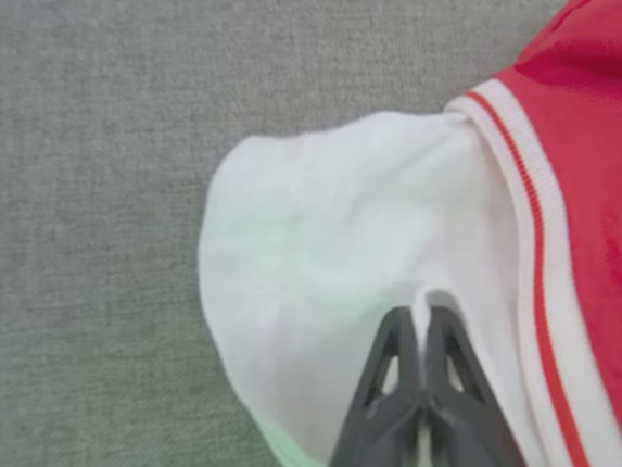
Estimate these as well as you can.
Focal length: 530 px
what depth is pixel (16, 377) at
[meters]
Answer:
Roughly 0.115 m.
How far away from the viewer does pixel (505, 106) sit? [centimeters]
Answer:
It's about 11.0 cm away.
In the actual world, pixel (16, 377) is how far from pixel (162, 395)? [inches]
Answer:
It's about 1.1 in.
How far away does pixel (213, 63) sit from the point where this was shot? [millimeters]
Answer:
Roughly 144 mm.
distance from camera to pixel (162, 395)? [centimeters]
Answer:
11.2 cm, roughly.
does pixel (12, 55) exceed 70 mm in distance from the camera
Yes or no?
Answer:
yes
